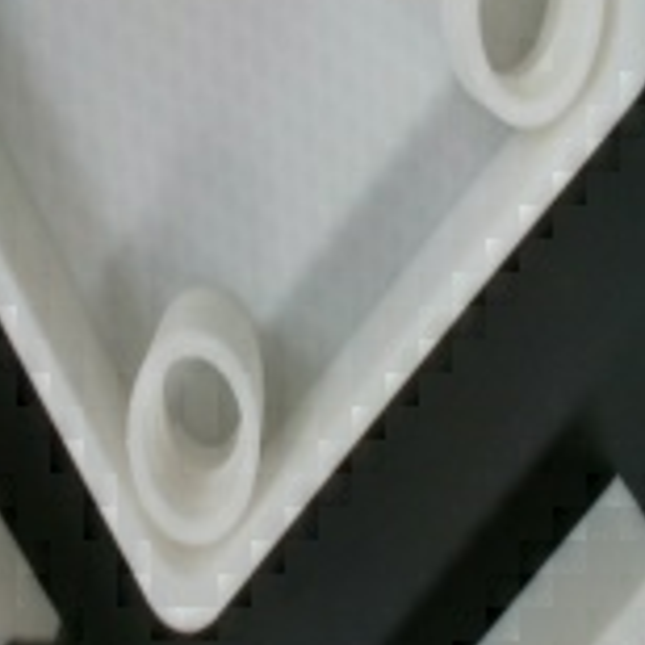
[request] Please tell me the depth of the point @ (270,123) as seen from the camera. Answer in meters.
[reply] Maybe 0.182 meters.
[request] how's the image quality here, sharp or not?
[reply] blurry and low-res, with blocky edges
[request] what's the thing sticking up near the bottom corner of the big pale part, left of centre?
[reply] a hollow white cylindrical post
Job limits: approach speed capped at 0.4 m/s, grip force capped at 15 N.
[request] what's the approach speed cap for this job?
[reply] The approach speed is capped at 0.4 m/s.
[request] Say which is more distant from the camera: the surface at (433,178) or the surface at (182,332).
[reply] That's the surface at (433,178).
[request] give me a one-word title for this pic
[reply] Corner
